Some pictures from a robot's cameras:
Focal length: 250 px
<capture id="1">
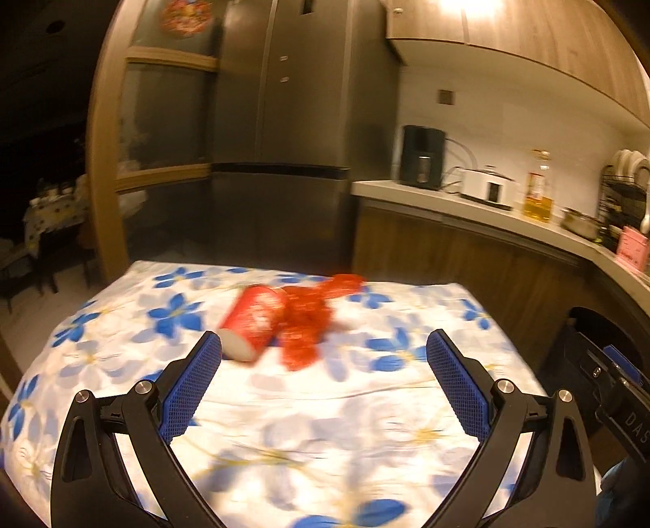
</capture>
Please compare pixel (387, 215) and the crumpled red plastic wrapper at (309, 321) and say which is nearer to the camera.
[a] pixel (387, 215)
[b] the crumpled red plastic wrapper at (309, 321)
b
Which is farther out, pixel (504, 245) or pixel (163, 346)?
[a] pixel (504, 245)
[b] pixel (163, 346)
a
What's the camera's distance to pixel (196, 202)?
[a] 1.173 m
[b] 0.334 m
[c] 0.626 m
a
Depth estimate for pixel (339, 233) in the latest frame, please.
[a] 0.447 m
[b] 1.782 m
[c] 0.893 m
c
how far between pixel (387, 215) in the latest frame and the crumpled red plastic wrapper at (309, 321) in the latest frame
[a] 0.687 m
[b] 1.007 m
a
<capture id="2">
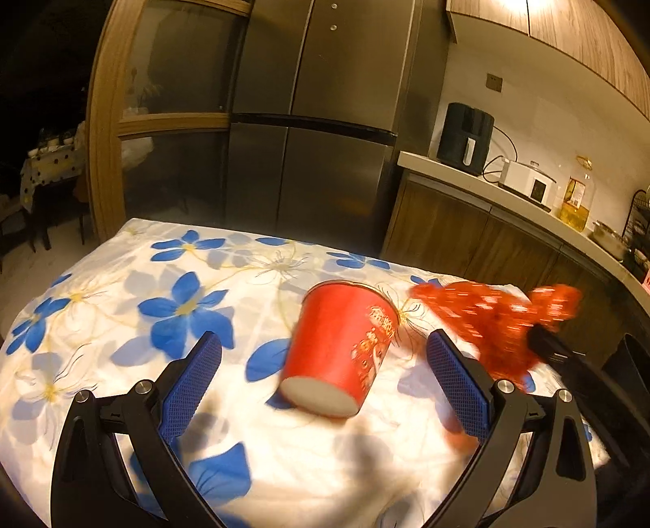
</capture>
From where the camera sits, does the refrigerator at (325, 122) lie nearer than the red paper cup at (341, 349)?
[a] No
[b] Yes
a
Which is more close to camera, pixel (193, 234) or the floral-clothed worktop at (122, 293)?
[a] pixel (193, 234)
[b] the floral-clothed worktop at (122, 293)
b
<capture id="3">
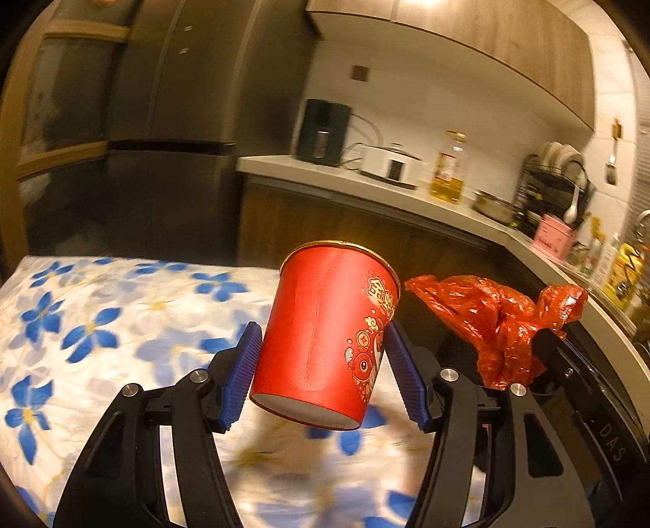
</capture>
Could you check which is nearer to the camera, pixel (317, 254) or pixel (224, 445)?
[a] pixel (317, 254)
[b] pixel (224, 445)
a
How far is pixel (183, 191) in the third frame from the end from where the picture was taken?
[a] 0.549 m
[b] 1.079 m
b
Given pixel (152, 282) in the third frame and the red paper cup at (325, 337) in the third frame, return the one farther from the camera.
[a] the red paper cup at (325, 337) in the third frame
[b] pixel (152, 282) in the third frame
b
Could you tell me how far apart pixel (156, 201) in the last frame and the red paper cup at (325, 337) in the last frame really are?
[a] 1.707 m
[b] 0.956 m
b
